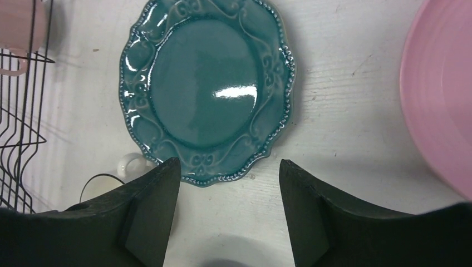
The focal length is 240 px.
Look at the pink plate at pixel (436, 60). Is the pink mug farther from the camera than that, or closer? farther
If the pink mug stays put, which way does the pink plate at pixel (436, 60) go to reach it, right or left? left
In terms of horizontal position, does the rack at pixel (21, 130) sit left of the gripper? yes
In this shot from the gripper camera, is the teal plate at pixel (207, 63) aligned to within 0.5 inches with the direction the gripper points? no
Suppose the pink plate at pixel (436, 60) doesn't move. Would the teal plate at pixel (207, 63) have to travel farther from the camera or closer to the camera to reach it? closer
